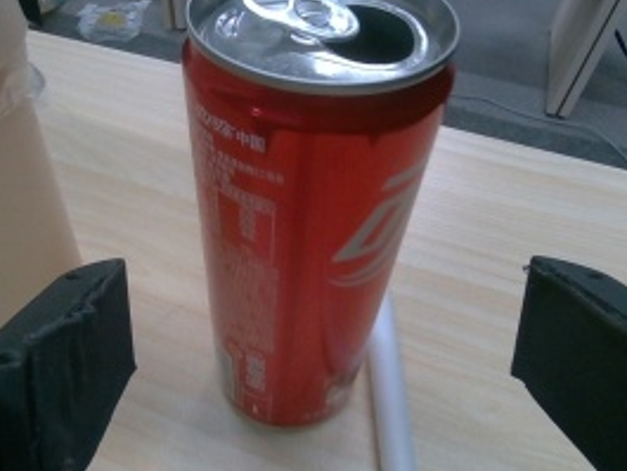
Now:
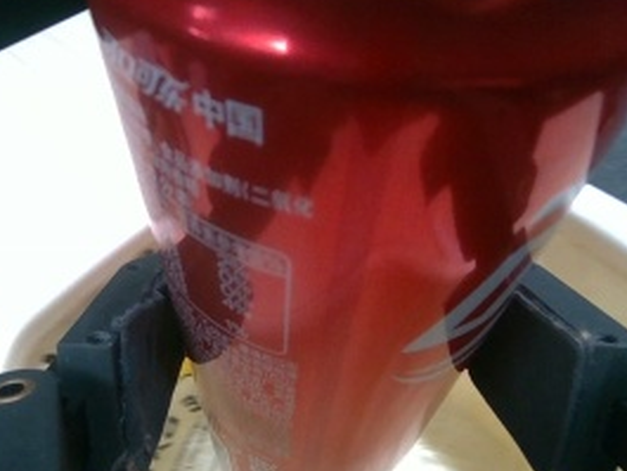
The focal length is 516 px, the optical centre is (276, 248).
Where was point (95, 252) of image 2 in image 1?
out of view
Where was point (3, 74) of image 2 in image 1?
out of view
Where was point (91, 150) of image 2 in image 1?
out of view
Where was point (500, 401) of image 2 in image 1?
on the gripper
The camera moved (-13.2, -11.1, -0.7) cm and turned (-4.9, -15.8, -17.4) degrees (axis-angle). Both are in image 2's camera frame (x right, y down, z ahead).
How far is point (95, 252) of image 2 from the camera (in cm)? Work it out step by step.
Same point in image 1: out of view, so can't triangulate
Estimated depth: about 13.6 cm
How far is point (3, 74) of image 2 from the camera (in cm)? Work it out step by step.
Same point in image 1: out of view, so can't triangulate
Estimated depth: about 41.5 cm
